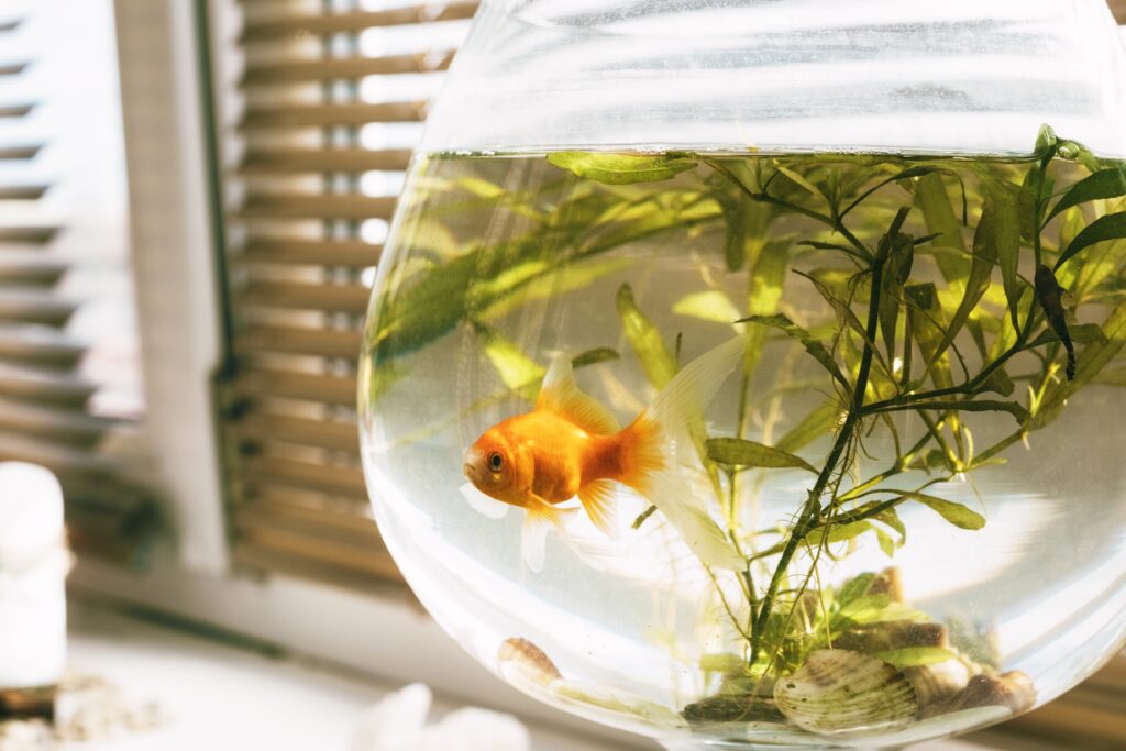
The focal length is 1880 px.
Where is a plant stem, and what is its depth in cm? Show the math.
Pixel: (831, 460)
Edges: (753, 659), (889, 243)
Size in the image = √((889 − 753)² + (659 − 243)²) = 438 px
Actual size ≈ 12.7 cm
Distance = focal length × actual size ÷ size in the image = 1880 × 12.7 ÷ 438 = 54.5 cm
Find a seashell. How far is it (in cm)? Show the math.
Pixel: (846, 694)
Edges: (774, 691), (918, 698)
Size in the image = √((918 − 774)² + (698 − 691)²) = 144 px
Actual size ≈ 4.3 cm
Distance = focal length × actual size ÷ size in the image = 1880 × 4.3 ÷ 144 = 56.1 cm
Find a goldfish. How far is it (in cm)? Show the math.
Pixel: (604, 456)
Edges: (466, 474), (690, 444)
Size in the image = √((690 − 466)² + (474 − 444)²) = 226 px
Actual size ≈ 6.7 cm
Distance = focal length × actual size ÷ size in the image = 1880 × 6.7 ÷ 226 = 55.7 cm
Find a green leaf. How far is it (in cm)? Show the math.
Pixel: (977, 271)
Edges: (931, 365), (996, 202)
Size in the image = √((996 − 931)² + (365 − 202)²) = 175 px
Actual size ≈ 5.2 cm
Distance = focal length × actual size ÷ size in the image = 1880 × 5.2 ÷ 175 = 55.9 cm
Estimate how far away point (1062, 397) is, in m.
0.560
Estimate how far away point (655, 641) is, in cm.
56.3
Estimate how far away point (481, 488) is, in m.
0.582
